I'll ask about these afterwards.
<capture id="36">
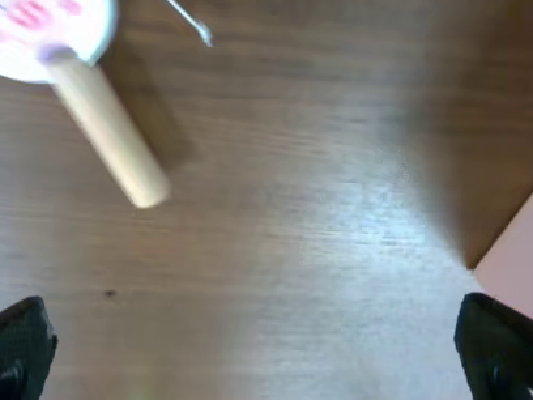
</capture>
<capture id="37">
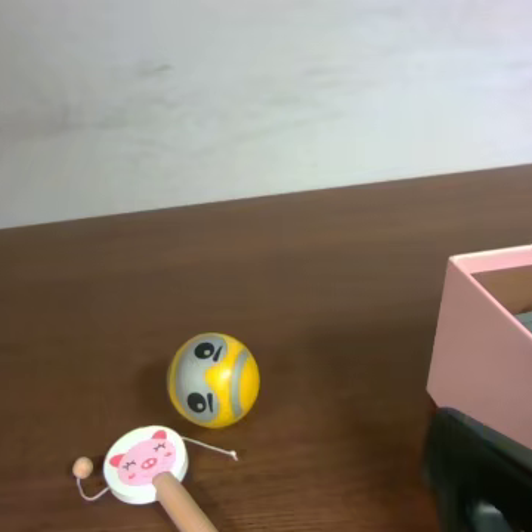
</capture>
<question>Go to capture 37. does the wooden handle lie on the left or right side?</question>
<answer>Left.</answer>
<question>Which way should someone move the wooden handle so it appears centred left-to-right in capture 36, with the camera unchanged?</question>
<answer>Right.</answer>
